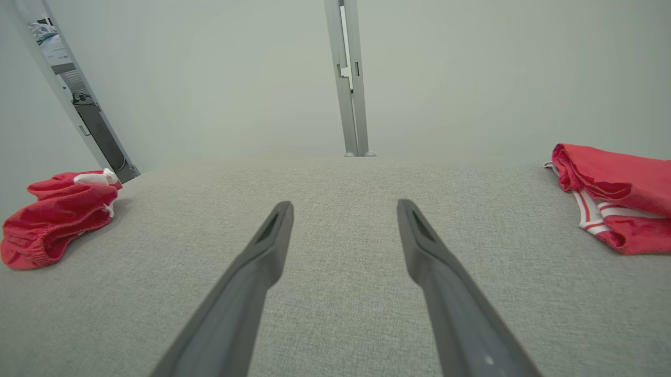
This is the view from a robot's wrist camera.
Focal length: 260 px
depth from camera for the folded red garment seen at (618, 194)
About 23.2 centimetres.
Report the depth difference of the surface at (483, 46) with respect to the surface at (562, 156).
About 26.4 centimetres.
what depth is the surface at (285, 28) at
About 70.1 centimetres.
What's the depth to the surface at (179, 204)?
About 41.7 centimetres.
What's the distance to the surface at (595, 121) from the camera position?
About 61.5 centimetres.
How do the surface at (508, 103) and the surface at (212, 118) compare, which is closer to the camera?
The surface at (508, 103).
